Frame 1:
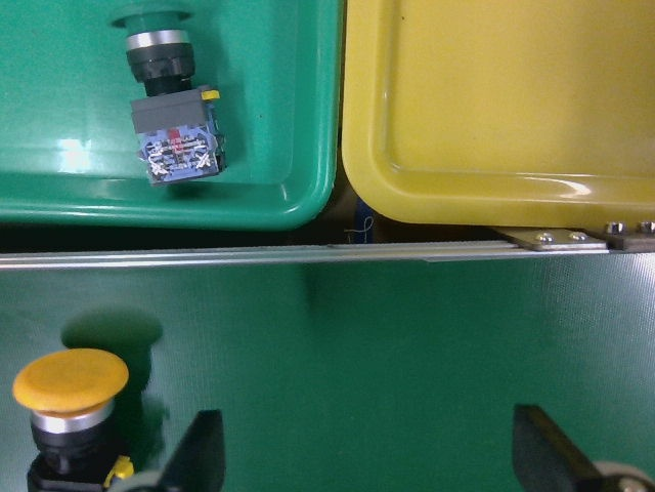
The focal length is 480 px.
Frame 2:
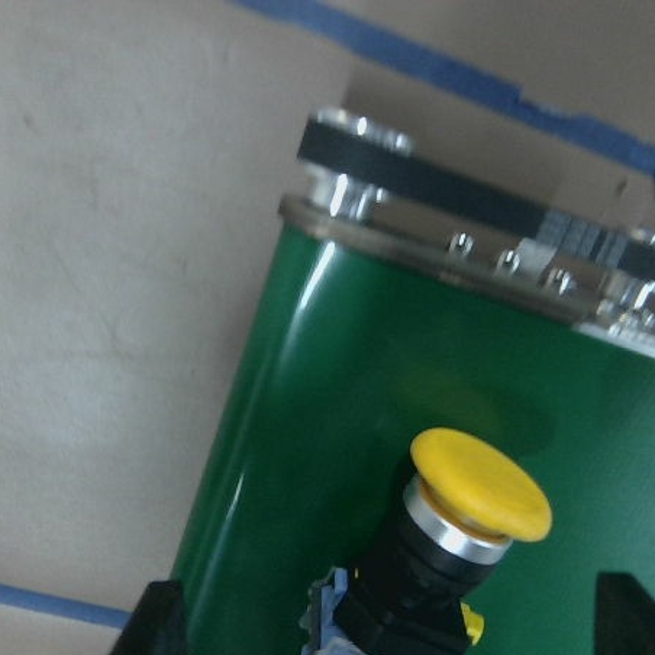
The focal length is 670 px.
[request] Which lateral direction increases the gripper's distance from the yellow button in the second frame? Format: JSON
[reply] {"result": "left"}
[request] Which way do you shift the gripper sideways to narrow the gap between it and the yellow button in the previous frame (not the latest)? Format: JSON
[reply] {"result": "left"}
